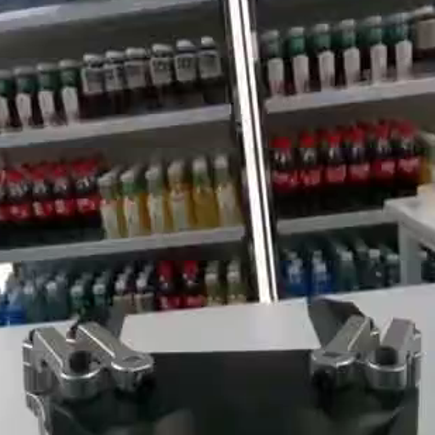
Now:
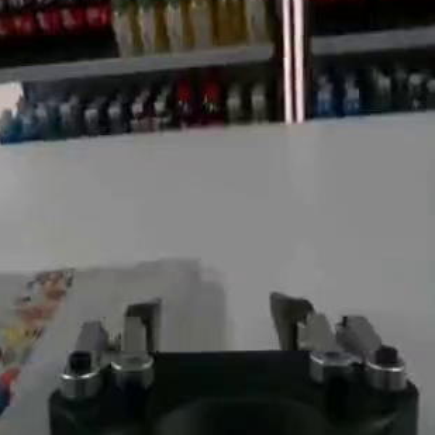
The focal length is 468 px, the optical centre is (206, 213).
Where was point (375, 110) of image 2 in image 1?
[340, 286]
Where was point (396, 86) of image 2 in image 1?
[358, 259]
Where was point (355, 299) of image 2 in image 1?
out of view
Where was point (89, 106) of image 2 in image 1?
[75, 283]
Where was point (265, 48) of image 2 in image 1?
[237, 229]
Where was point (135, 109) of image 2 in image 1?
[119, 285]
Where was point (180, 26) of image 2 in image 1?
[161, 211]
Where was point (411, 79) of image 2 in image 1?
[371, 252]
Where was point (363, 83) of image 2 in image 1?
[329, 258]
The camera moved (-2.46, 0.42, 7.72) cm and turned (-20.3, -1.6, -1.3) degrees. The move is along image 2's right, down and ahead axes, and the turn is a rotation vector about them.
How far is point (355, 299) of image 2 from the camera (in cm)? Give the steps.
Match in image 1: out of view, so can't triangulate
Estimated depth ~ 31.1 cm
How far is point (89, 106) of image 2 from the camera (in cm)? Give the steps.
Match in image 1: (75, 283)
Lens distortion: small
With the camera's turn undone = (75, 283) rotated by (20.3, 1.6, 1.3) degrees = (88, 112)
Parallax in y = 112 - 106 = 6 px, too small to triangulate
Estimated depth ~ 148.2 cm
